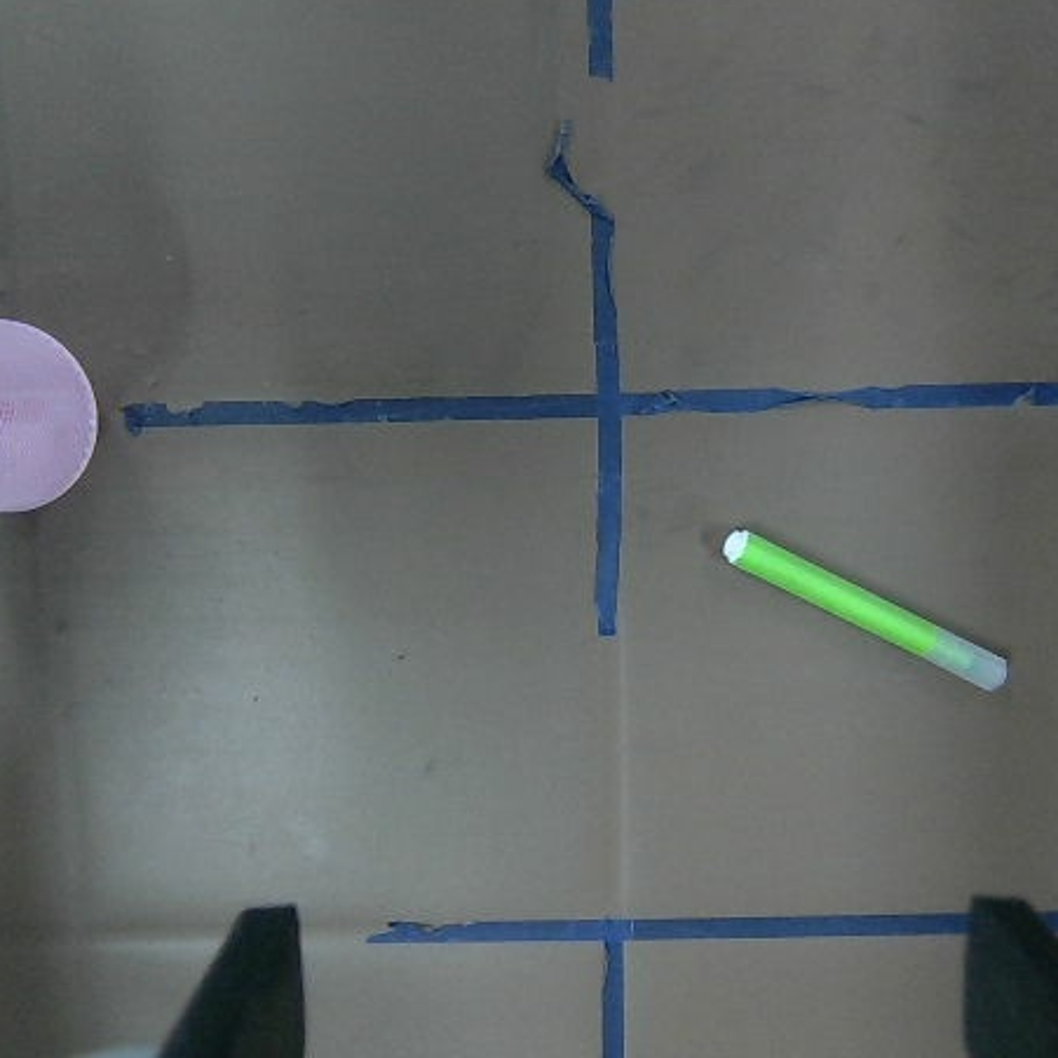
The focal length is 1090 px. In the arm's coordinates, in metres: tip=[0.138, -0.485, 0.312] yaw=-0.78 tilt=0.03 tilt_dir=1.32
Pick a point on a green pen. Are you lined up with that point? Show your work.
Green pen: pixel (754, 554)
Where the gripper would land: (588, 617)
Error right in the image ≈ 0.071 m
Error up in the image ≈ 0.028 m
Image right, in the arm's axes = (cos(yaw), sin(yaw)) = (cos(-0.78), sin(-0.78)) = (0.711, -0.703)
Image up, in the arm's axes = (-sin(yaw), cos(yaw)) = (0.703, 0.711)
Move = error right × image right + error up × image up = 0.071 × (0.711, -0.703) + 0.028 × (0.703, 0.711) = (0.070, -0.030) m
Goal = tip + move = (0.138, -0.485) + (0.070, -0.030) = (0.208, -0.515) m
Distance to move = √(0.070² + (-0.030)²) = 0.076 m
Lined up (within 0.02 m)? 0.076 ≥ 0.02, so no
